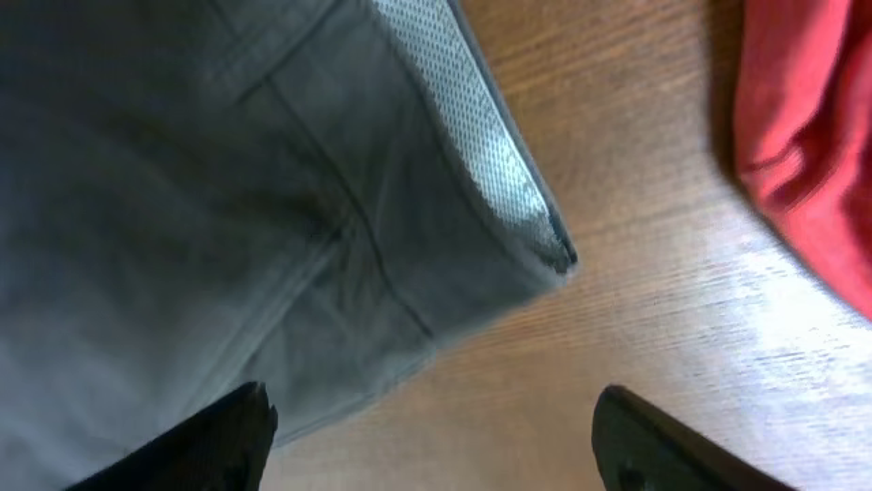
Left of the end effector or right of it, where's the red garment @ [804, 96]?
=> right
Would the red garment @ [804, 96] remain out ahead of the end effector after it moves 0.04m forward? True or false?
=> false
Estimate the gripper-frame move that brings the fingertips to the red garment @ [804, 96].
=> 0.080m to the right, 0.061m up, 0.027m forward
